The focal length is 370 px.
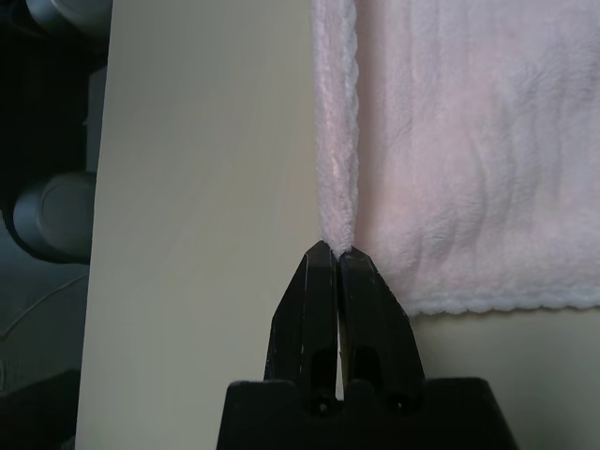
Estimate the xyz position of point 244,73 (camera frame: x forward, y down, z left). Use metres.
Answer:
(0.197, -0.081, 0.027)

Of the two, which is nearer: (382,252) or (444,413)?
(444,413)

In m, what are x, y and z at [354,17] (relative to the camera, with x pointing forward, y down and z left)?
(0.143, -0.081, -0.023)

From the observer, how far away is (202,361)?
18.2 cm

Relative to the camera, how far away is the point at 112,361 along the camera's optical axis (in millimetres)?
191

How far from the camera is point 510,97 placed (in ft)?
0.45

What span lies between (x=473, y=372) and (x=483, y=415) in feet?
0.37

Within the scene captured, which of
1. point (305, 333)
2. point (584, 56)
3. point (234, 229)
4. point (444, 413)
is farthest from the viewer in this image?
point (234, 229)

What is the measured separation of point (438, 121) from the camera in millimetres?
143

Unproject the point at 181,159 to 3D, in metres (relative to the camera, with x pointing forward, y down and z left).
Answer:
(0.198, -0.035, 0.061)

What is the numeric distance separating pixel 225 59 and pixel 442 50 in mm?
113

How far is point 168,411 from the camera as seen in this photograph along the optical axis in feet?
0.60

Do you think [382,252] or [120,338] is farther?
[120,338]

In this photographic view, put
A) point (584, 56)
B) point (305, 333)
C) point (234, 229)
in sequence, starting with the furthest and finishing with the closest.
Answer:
1. point (234, 229)
2. point (584, 56)
3. point (305, 333)

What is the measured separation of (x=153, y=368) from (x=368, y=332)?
0.14 m

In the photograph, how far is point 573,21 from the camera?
0.446 feet

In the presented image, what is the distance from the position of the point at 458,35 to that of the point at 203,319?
6.68 inches

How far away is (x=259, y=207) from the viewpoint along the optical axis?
0.19m

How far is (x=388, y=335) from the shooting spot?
0.08 metres

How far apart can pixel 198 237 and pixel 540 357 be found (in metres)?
0.17

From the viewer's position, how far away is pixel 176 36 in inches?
8.19

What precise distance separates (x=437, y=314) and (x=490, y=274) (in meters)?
0.04
